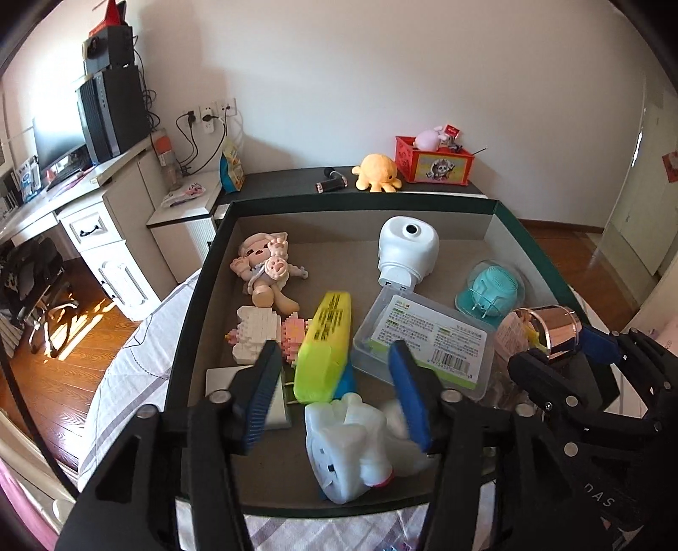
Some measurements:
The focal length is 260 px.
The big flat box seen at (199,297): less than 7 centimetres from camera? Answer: No.
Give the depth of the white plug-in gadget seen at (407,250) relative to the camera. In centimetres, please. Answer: Its depth is about 19.1 centimetres.
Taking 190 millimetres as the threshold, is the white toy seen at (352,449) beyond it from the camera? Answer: No.
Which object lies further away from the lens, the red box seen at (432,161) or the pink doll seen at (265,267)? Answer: That would be the red box.
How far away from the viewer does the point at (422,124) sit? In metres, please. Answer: About 1.063 metres from the camera.
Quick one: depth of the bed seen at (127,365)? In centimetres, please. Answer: That's 16.2 centimetres.
